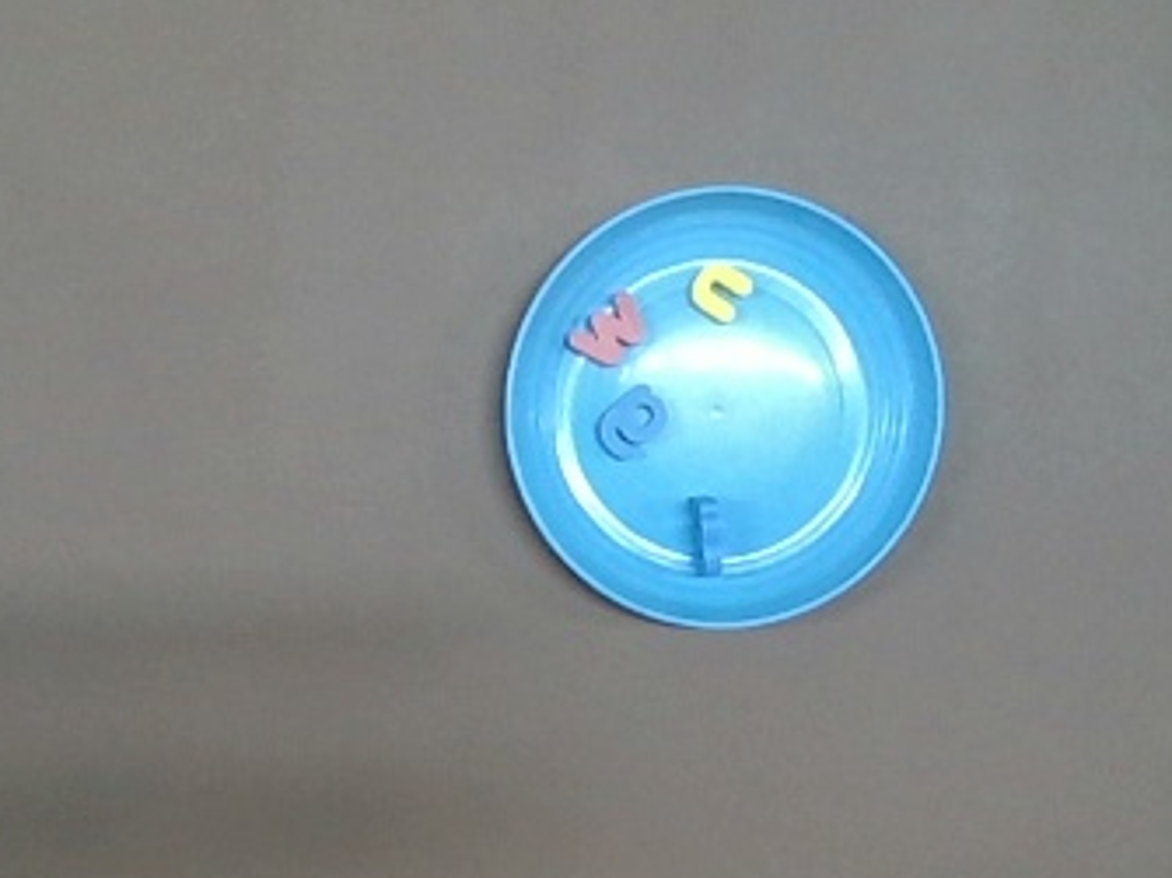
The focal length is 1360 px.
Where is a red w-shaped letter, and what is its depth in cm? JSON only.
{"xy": [620, 323], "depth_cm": 61.9}
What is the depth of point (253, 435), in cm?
63.5
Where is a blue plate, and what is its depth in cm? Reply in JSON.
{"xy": [722, 369], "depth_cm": 62.5}
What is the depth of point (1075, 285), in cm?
62.2
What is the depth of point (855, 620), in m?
0.643
